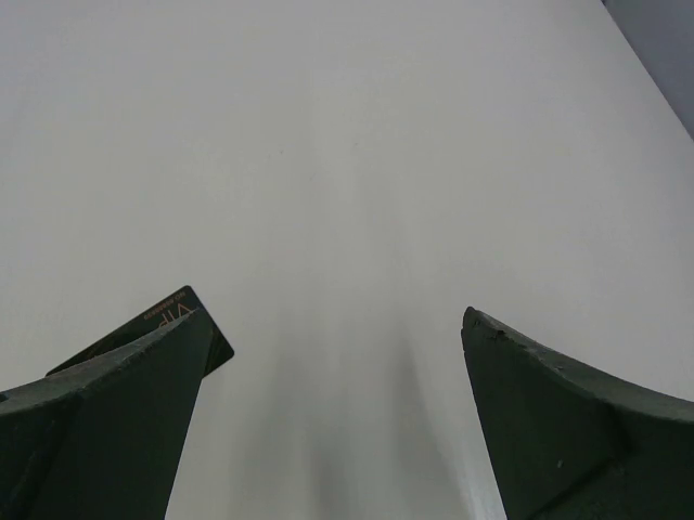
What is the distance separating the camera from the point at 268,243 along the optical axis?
258mm

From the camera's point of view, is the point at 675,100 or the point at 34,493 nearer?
the point at 34,493

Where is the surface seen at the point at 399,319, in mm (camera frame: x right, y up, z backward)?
(28, -30, -230)

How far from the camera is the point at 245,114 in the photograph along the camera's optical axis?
12.48 inches

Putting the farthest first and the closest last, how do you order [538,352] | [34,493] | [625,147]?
[625,147] → [538,352] → [34,493]

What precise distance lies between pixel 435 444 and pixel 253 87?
0.938ft

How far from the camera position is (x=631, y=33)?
375mm

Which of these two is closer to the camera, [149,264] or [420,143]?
[149,264]

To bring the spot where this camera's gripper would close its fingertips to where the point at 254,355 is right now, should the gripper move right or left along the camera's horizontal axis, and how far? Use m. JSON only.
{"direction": "left", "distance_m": 0.045}

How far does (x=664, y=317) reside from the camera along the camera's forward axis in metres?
0.227

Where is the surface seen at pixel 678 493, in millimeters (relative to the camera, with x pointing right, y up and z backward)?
(46, -32, -58)

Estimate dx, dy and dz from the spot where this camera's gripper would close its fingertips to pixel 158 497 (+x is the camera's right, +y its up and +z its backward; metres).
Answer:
(-0.045, -0.040, 0.041)

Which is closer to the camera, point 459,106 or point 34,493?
point 34,493

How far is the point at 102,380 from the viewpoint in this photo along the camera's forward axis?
8.5 centimetres

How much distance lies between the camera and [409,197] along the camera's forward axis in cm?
27.3

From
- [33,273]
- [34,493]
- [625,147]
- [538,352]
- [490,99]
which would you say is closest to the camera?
[34,493]

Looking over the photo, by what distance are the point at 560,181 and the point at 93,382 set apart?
0.282 metres

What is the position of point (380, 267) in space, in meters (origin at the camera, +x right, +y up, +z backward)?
(0.019, -0.002, -0.247)

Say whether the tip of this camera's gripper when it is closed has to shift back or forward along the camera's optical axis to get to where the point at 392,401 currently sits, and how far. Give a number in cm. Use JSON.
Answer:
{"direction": "forward", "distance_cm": 5.9}

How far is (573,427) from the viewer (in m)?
0.080

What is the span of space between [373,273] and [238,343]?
8.4 centimetres

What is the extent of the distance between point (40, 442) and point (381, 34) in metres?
0.384

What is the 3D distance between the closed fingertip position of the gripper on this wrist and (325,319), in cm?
8.3

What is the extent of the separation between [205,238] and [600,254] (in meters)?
0.236

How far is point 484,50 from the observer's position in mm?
350

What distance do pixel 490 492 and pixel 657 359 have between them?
4.44 inches

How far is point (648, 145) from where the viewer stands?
0.292m
